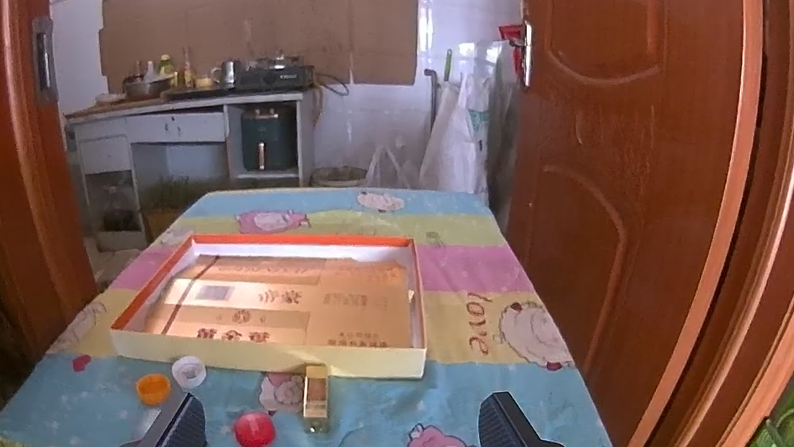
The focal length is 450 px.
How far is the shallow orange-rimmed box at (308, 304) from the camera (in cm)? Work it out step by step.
Real size ≈ 31.3 cm
Edge pixels: (133, 300), (423, 308)
Apparent size = √((423 - 133)² + (308 - 300)²) = 290 px
Distance from the camera = focal length × real size / apparent size = 450 × 31.3 / 290 = 48.6 cm
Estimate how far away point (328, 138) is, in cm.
225.4
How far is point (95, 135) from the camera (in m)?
1.840
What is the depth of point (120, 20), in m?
2.020
